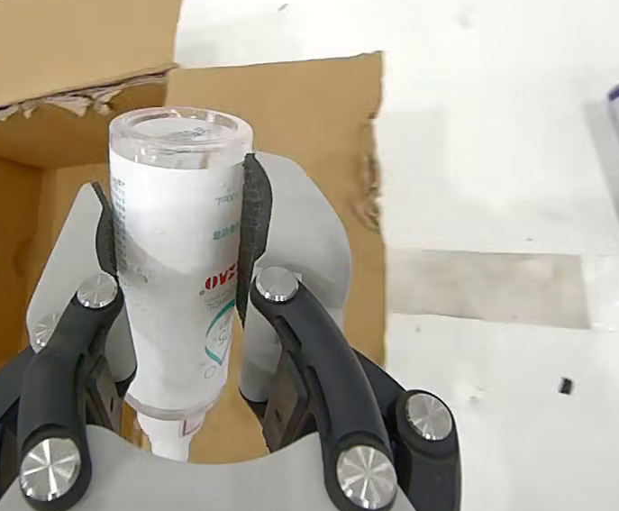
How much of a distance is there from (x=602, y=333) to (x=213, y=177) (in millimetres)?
308

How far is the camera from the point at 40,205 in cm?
45.4

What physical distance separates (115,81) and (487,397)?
32.8 centimetres

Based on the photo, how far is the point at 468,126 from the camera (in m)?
0.348

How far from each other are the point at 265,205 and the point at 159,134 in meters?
0.032

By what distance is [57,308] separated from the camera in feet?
0.275

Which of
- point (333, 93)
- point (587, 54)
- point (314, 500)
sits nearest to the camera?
point (314, 500)

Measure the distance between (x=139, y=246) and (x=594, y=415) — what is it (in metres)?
0.322

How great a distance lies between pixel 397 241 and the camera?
1.182ft

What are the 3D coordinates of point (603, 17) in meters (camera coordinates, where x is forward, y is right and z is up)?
(0.320, 0.214, 0.170)

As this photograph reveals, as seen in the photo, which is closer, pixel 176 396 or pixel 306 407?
pixel 306 407

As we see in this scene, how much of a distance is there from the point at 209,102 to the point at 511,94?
238 millimetres

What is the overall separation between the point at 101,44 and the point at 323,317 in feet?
0.862

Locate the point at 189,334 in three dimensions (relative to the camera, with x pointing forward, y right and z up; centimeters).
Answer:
(11.7, -3.3, -2.2)

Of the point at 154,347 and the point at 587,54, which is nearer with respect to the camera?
the point at 154,347

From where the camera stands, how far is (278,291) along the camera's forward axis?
88 millimetres

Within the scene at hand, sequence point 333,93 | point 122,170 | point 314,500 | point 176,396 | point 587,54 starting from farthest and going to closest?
point 587,54 → point 333,93 → point 176,396 → point 122,170 → point 314,500

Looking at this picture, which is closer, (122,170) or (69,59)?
(122,170)

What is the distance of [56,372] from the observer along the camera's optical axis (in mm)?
70

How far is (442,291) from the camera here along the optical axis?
0.349m

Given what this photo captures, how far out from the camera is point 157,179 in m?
0.097

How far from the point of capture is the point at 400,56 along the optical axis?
1.200ft

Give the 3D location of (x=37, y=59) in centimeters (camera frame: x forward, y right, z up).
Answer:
(27.2, -20.1, 14.0)
